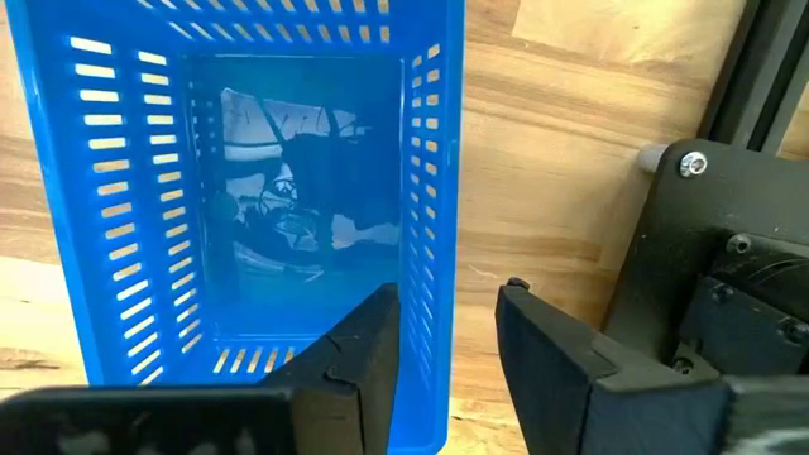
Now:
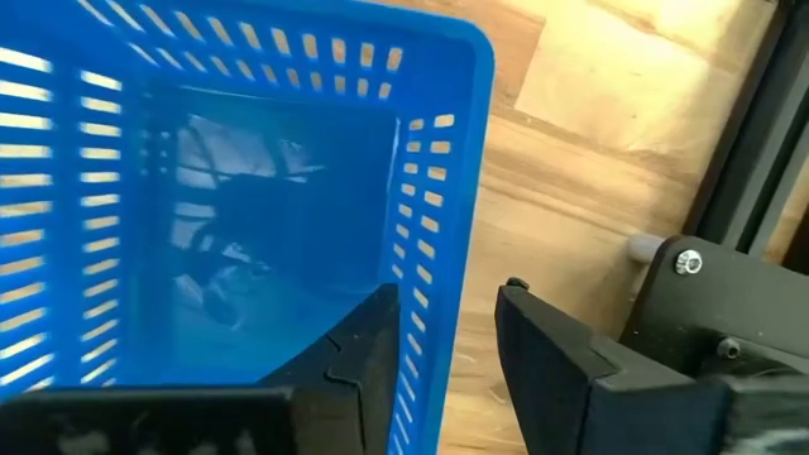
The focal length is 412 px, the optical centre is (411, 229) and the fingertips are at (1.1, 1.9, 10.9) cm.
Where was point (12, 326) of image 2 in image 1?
[121, 277]
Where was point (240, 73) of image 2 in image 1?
[260, 36]
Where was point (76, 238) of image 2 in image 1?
[155, 207]
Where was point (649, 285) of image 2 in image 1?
[654, 191]
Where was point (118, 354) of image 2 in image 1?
[199, 300]
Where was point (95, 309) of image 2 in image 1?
[177, 264]
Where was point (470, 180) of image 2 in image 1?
[455, 119]
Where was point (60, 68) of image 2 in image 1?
[119, 50]
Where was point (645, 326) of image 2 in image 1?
[652, 231]
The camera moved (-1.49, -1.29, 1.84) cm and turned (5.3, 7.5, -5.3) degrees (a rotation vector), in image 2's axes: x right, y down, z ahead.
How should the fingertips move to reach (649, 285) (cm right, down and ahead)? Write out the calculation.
Match in image 1: (654, 191)
Lens distortion: small
With the camera's turn undone = (654, 191) rotated by (-5.3, -7.5, 5.3) degrees = (586, 249)
Parallax in x = 586 − 649 = -63 px
Pixels from centre = 586 − 411 = 175 px
Depth = (focal length × move right − pixels from centre × move ahead) ÷ parallax = (412 × (-1.49) − 175 × 1.84) ÷ (-63) = (-613.88 − 322) ÷ (-63) = -935.88 ÷ (-63) = 14.9 cm
Right of the camera = (x − centre x) × depth ÷ focal length = (649 − 411) × 14.9 ÷ 412 = 8.6 cm
Down from the camera = (y − centre y) × depth ÷ focal length = (285 − 229) × 14.9 ÷ 412 = 2.0 cm
From the fingertips = (right, down, depth) − fingertips = (8.6, 2.0, 14.9) − (1.1, 1.9, 10.9) = (7.5, 0.1, 4.0) cm
Is that point where the fingertips would close? no
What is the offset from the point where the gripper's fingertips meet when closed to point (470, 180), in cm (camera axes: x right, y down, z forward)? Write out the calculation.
Match in image 1: (455, 119)
Lens distortion: small
With the camera's turn undone = (455, 119) rotated by (-5.3, -7.5, 5.3) degrees = (409, 161)
Parallax in x = 409 − 470 = -61 px
Pixels from centre = 409 − 411 = -2 px
Depth = (focal length × move right − pixels from centre × move ahead) ÷ parallax = (412 × (-1.49) − (-2) × 1.84) ÷ (-61) = (-613.88 − (-3.68)) ÷ (-61) = -610.2 ÷ (-61) = 10.0 cm
Right of the camera = (x − centre x) × depth ÷ focal length = (470 − 411) × 10.0 ÷ 412 = 1.4 cm
Down from the camera = (y − centre y) × depth ÷ focal length = (180 − 229) × 10.0 ÷ 412 = -1.2 cm
From the fingertips = (right, down, depth) − fingertips = (1.4, -1.2, 10.0) − (1.1, 1.9, 10.9) = (0.3, -3.1, -0.9) cm
Is that point where the fingertips would close? no
